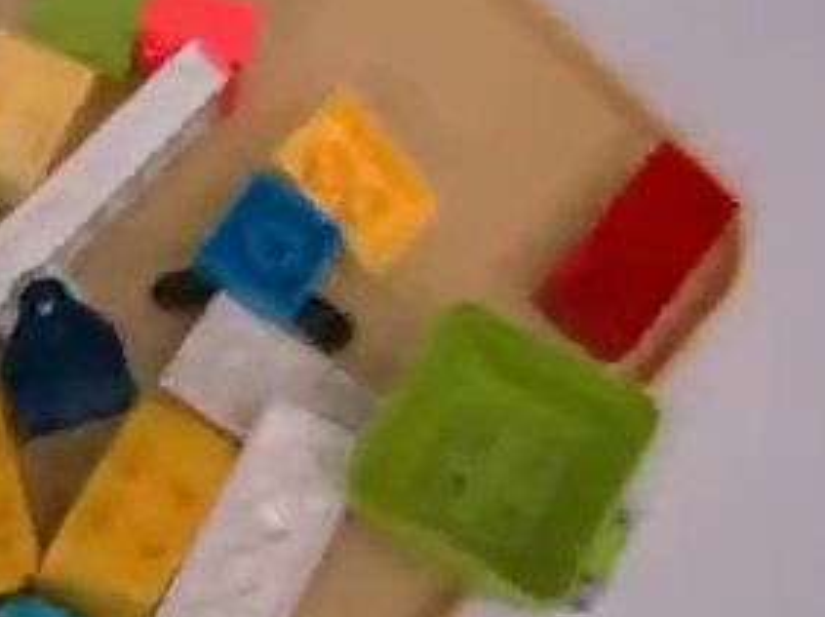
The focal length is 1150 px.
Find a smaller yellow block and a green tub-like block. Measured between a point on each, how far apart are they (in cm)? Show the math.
Smaller yellow block: pixel (138, 507), depth ≈ 30.6 cm
Green tub-like block: pixel (495, 457), depth ≈ 31.7 cm
Difference across the image ≈ 9.8 cm
Depth difference = 31.7 − 30.6 = 1.1 cm
Straight-line distance = √(difference across the image² + depth difference²) = √(9.8² + 1.1²) = 9.9 cm
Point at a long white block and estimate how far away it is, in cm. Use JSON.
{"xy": [241, 597], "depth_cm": 30.6}
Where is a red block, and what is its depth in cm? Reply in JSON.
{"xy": [642, 250], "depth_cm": 34.7}
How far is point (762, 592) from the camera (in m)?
0.35
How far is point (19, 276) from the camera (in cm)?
29.8
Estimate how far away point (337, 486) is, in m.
0.32
